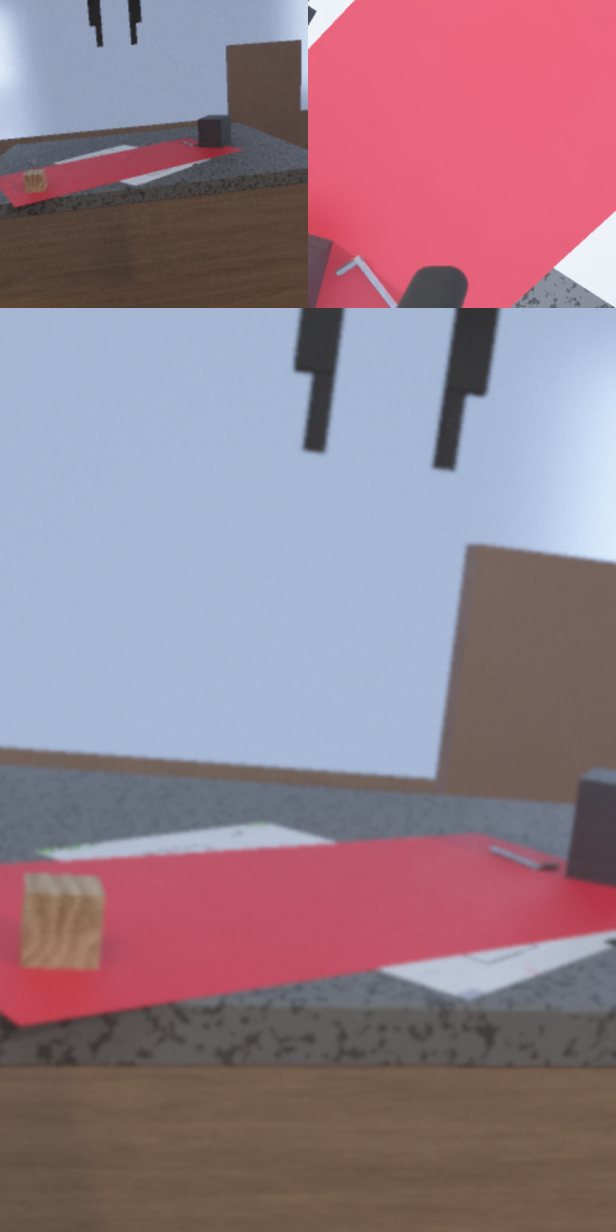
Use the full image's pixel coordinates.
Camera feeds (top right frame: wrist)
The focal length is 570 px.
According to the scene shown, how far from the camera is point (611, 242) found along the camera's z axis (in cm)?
38.5

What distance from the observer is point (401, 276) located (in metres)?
0.409

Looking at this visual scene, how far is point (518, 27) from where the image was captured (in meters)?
0.363

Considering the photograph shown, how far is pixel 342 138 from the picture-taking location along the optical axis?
39.3 centimetres

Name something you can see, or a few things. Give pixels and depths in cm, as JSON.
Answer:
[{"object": "hex key", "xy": [370, 276], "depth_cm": 40.6}]
